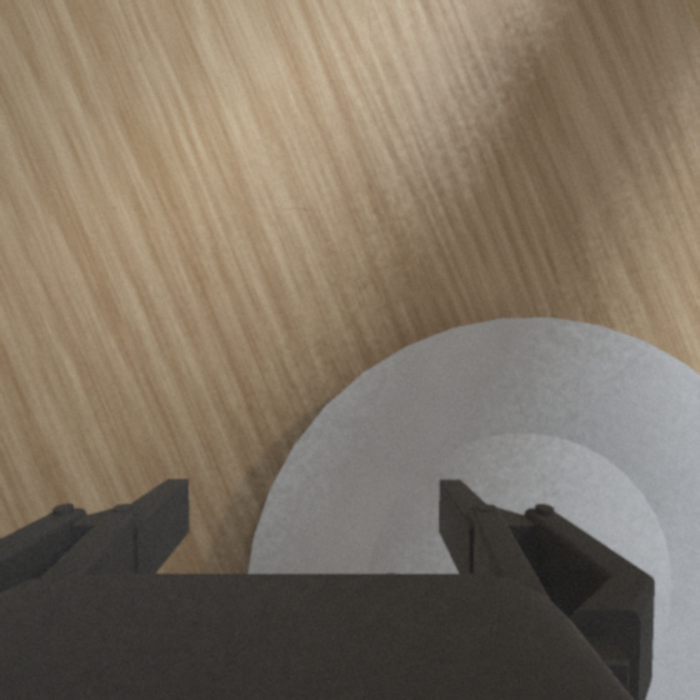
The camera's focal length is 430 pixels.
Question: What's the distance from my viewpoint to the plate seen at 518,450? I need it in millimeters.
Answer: 190 mm

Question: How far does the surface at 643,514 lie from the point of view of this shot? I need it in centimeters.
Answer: 19 cm

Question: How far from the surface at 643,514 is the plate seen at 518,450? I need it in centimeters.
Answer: 6 cm

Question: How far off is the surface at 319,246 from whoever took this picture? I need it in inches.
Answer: 7 in

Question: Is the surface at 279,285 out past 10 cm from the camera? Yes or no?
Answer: yes

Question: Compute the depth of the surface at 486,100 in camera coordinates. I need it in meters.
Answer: 0.19 m

